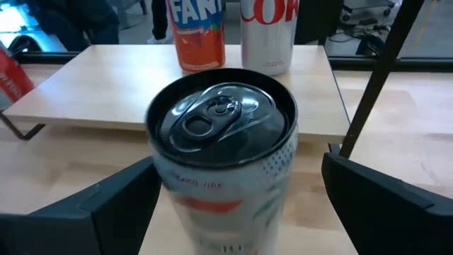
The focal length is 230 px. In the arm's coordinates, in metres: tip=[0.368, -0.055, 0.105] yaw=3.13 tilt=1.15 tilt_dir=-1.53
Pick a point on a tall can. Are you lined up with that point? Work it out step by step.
Tall can: pixel (267, 15)
Where the gripper would land if lowered straight down: (247, 165)
Offset right in the image ≈ 0.033 m
Offset up in the image ≈ 0.188 m
Image right, in the arm's axes = (cos(yaw), sin(yaw)) = (cos(3.13), sin(3.13)) = (-1.000, 0.012)
Image up, in the arm's axes = (-sin(yaw), cos(yaw)) = (-0.012, -1.000)
Move = offset right × image right + offset up × image up = 0.033 × (-1.000, 0.012) + 0.188 × (-0.012, -1.000) = (-0.035, -0.188) m
Target = tip + move = (0.368, -0.055) + (-0.035, -0.188) = (0.333, -0.243) m
Length of the move = √((-0.035)² + (-0.188)²) = 0.191 m
Lined up (within 0.02 m)? 0.191 ≥ 0.02, so no
